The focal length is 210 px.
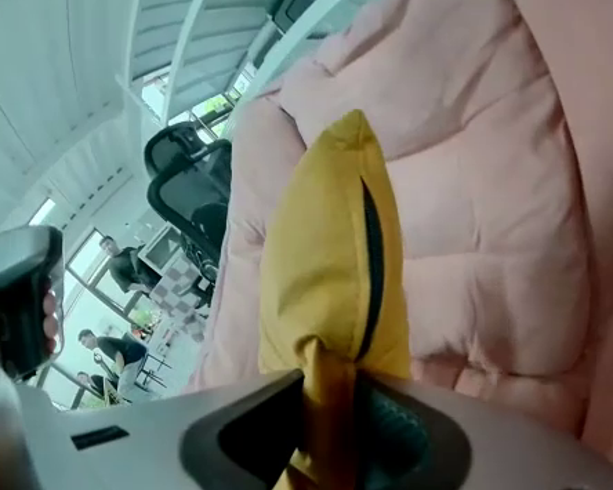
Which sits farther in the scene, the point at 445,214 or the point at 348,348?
the point at 445,214

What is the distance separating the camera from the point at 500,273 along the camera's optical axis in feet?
0.55

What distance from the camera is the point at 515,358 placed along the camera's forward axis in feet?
0.47

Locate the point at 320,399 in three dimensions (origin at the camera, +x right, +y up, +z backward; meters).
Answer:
(0.005, -0.071, -0.081)

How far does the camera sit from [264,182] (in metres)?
0.36

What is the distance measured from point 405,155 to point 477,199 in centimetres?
11.0

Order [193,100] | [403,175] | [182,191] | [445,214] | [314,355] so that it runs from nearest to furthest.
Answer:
[314,355], [445,214], [403,175], [182,191], [193,100]

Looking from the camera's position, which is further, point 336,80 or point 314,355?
point 336,80

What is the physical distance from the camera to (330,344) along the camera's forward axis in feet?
0.29

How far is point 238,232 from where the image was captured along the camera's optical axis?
36.4cm

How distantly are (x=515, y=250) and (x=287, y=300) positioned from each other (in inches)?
8.75

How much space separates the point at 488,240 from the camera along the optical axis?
0.598 feet

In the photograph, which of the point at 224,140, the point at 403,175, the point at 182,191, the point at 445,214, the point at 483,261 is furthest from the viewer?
the point at 224,140

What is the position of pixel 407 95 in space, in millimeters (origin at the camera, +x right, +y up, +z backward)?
(109, 174, -199)

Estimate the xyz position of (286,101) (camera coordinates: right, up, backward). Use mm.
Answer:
(-40, 254, -340)

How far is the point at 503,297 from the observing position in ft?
0.53

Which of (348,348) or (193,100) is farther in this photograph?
(193,100)

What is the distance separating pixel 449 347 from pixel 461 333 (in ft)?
0.09

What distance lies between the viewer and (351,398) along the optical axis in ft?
0.28

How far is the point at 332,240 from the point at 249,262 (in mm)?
267

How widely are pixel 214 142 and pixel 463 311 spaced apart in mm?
1042

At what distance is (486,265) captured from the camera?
0.18m

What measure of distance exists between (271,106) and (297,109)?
0.08 meters
